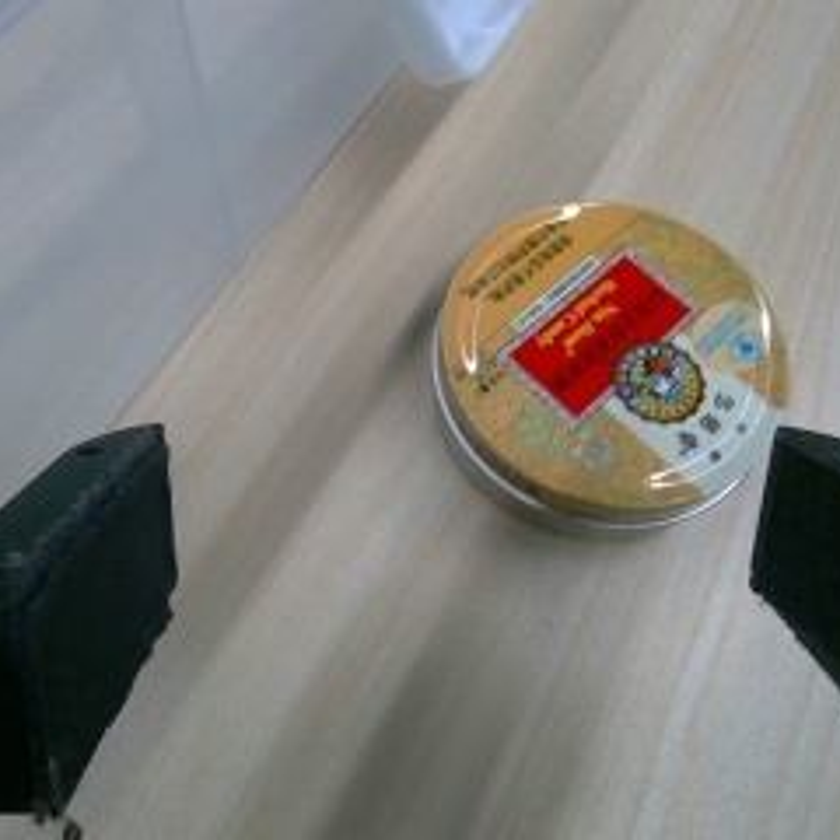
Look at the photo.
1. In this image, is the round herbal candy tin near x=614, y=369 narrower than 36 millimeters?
No
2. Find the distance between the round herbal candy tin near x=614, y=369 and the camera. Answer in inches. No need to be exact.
Estimated at 6 inches.
